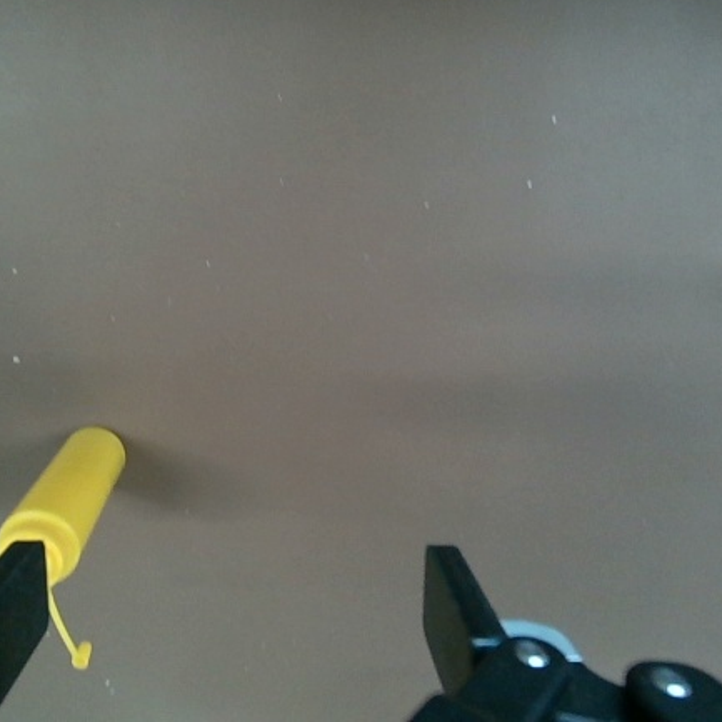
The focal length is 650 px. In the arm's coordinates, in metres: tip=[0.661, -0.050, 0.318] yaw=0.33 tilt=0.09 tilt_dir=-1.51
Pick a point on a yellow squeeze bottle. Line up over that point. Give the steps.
Yellow squeeze bottle: at (59, 509)
Going straight down, the gripper lands at: (275, 318)
Error right in the image ~ -0.127 m
Error up in the image ~ -0.092 m
Image right, in the arm's axes = (cos(yaw), sin(yaw)) = (cos(0.33), sin(0.33)) = (0.946, 0.324)
Image up, in the arm's axes = (-sin(yaw), cos(yaw)) = (-0.324, 0.946)
Move = error right * image right + error up * image up = -0.127 * (0.946, 0.324) + (-0.092) * (-0.324, 0.946) = (-0.090, -0.128) m
Goal = tip + move = (0.661, -0.050) + (-0.090, -0.128) = (0.571, -0.178) m
Length of the move = sqrt((-0.090)**2 + (-0.128)**2) = 0.156 m
Lined up already (within 0.02 m)? 0.156 >= 0.02, so no
